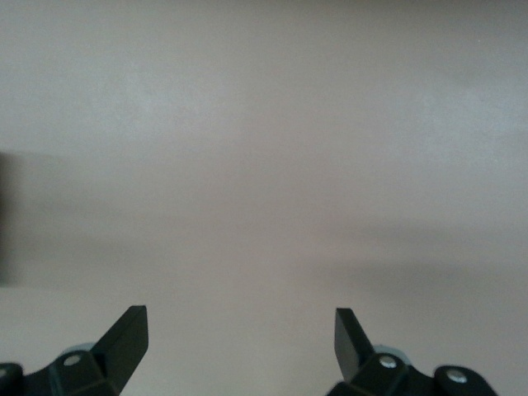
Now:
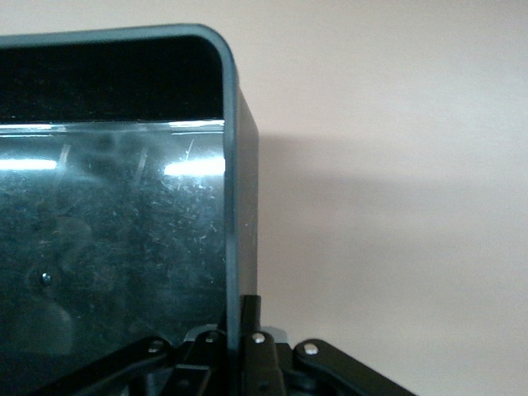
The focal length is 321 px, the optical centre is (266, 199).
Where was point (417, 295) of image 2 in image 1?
[300, 213]
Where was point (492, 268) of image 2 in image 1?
[349, 194]
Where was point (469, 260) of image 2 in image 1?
[333, 189]
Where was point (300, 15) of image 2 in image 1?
[214, 38]
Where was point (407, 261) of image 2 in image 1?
[291, 189]
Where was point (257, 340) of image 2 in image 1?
on the gripper
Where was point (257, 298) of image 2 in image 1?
on the gripper
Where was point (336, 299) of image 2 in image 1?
[246, 215]
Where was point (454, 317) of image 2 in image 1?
[328, 229]
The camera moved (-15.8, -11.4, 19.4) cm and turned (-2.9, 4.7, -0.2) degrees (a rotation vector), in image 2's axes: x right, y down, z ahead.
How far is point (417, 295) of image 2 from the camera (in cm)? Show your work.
Same point in image 1: (300, 213)
Lens distortion: small
Without the rotation = (300, 213) rotated by (2.9, -4.7, 0.2) degrees = (273, 197)
Shift in x = 273 - 417 = -144 px
Pixels from centre = 273 - 266 = 7 px
Depth = (focal length * move right - pixels from centre * move ahead) / shift = (321 * (-15.8) - 7 * 19.4) / (-144) = (-5071.8 - 135.8) / (-144) = -5207.6 / (-144) = 36.2 cm
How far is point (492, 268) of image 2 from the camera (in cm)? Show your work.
Same point in image 1: (349, 194)
Lens distortion: small
Without the rotation = (349, 194) rotated by (2.9, -4.7, 0.2) degrees = (322, 178)
Shift in x = 322 - 492 = -170 px
Pixels from centre = 322 - 266 = 56 px
Depth = (focal length * move right - pixels from centre * move ahead) / shift = (321 * (-15.8) - 56 * 19.4) / (-170) = (-5071.8 - 1086.4) / (-170) = -6158.2 / (-170) = 36.2 cm
